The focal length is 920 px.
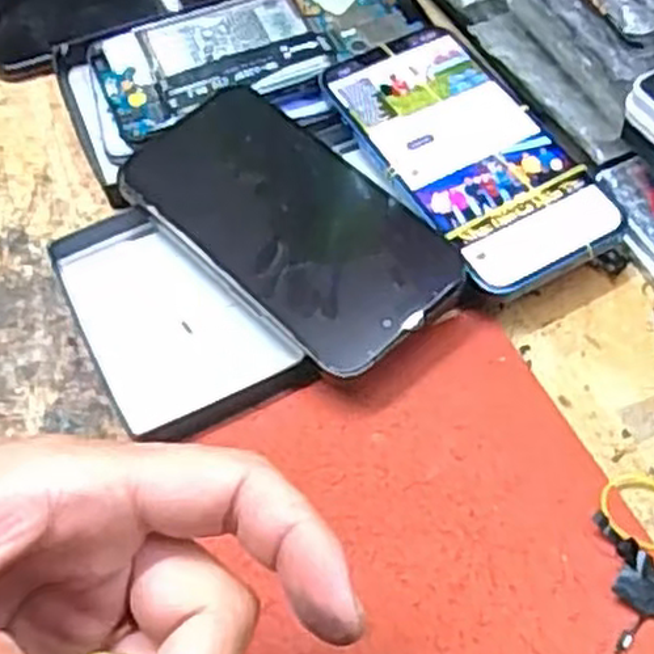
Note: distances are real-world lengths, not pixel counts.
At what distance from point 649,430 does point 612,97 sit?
13.7 centimetres

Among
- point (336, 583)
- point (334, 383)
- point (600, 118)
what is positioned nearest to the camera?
point (336, 583)

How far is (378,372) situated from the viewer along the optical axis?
353 millimetres

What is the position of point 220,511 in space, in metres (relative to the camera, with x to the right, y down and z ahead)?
(-0.025, 0.044, 0.223)

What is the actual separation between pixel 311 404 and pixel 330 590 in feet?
0.464

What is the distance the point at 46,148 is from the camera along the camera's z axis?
1.410ft

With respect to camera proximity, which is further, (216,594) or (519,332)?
(519,332)

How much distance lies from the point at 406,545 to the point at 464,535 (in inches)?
0.80

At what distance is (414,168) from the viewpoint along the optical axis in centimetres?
38.0

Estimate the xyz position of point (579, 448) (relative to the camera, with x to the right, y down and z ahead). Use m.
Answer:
(0.093, 0.045, 0.335)

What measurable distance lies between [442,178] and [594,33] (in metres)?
0.083

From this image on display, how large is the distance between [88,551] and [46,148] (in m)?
0.262

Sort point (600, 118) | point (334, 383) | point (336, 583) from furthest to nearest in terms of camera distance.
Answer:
point (600, 118) → point (334, 383) → point (336, 583)

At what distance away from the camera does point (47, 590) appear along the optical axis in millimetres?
227

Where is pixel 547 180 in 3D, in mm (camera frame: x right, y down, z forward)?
(91, -60, 370)

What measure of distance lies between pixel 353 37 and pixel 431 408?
0.635ft

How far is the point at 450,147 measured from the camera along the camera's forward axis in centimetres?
38.5

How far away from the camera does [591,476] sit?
32.8 centimetres

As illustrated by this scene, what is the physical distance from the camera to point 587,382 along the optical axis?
35.1cm

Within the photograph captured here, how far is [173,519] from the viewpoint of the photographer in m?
0.222

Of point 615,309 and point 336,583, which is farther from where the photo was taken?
point 615,309

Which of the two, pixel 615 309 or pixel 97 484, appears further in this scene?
pixel 615 309

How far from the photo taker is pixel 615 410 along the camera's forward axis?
1.128 ft
